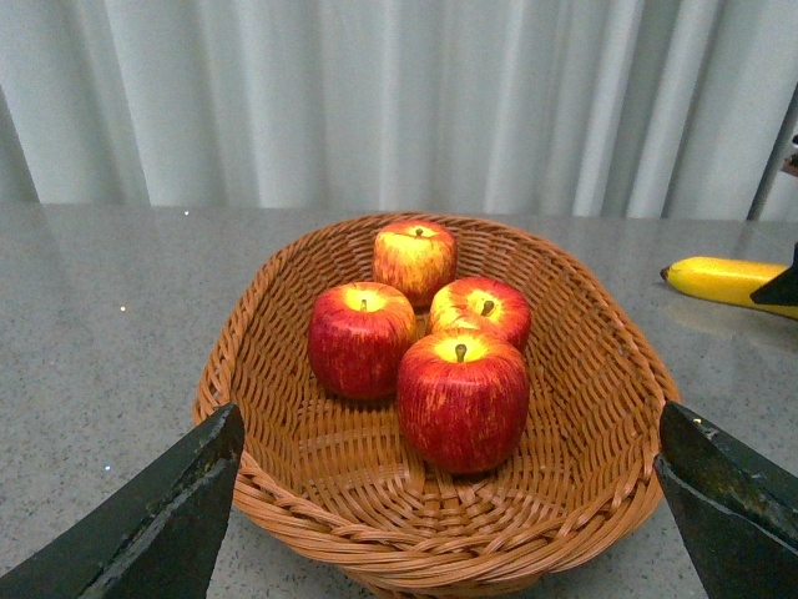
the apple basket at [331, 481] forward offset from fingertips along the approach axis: 10.2 centimetres.
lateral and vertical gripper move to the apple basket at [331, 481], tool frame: Left by 4.4 centimetres, down by 13.9 centimetres.
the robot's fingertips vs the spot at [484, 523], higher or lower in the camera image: Higher.
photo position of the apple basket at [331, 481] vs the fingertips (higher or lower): Lower.
